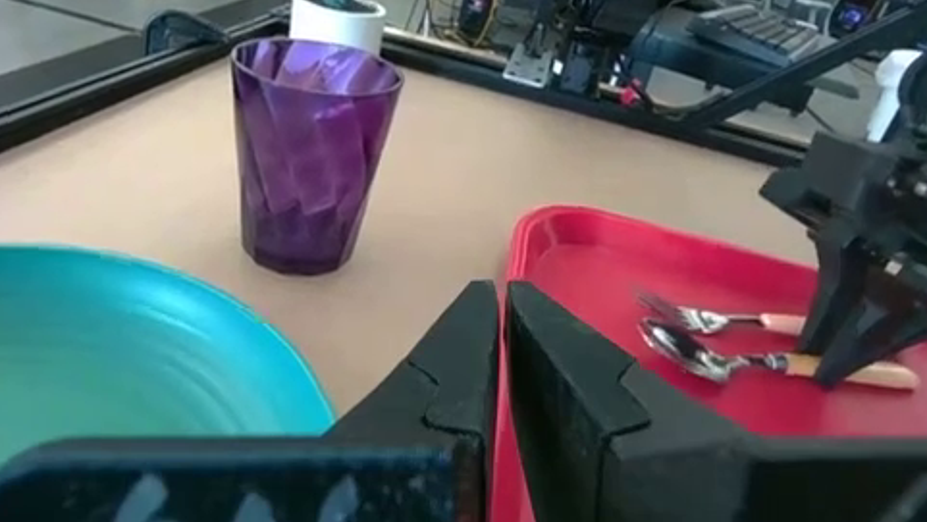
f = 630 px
The cup has a width of 76 mm.
The spoon at (667,339) sits 364 mm from the camera.
The longest measurement of the cup is around 137 mm.
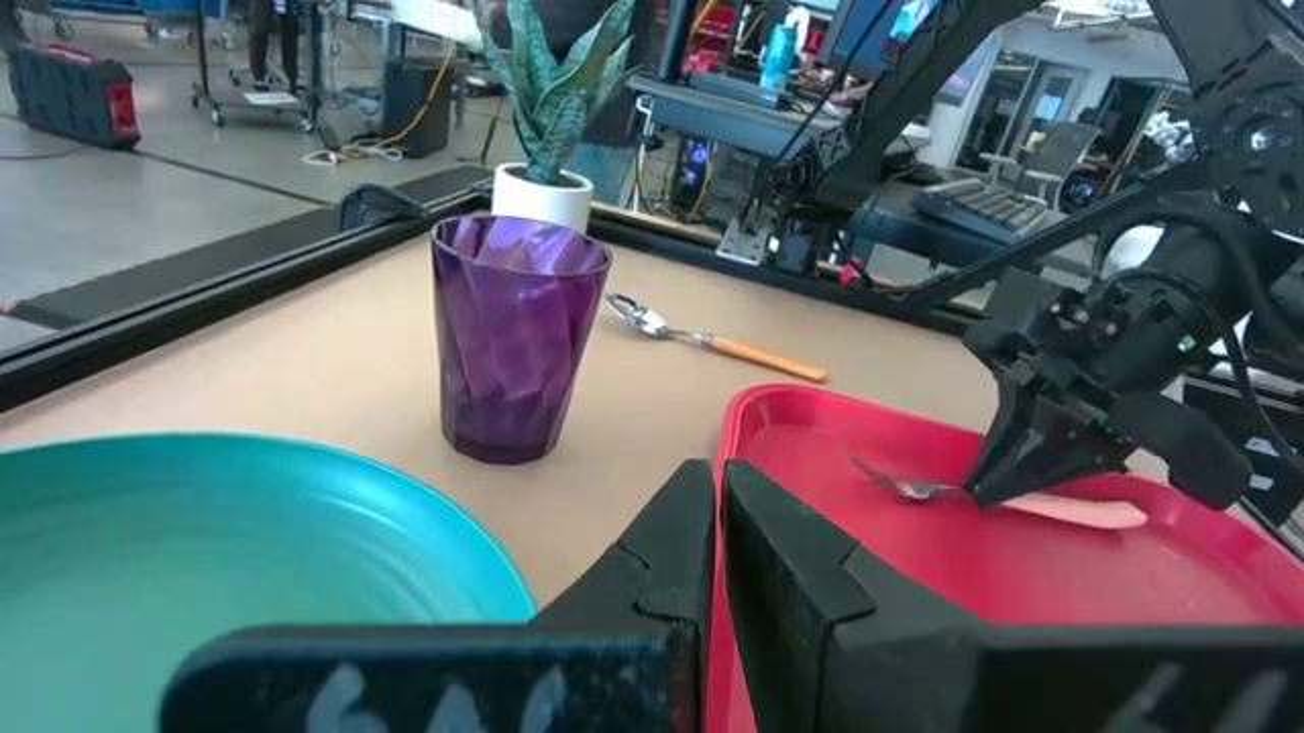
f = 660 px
The cup sits 330 mm from the camera.
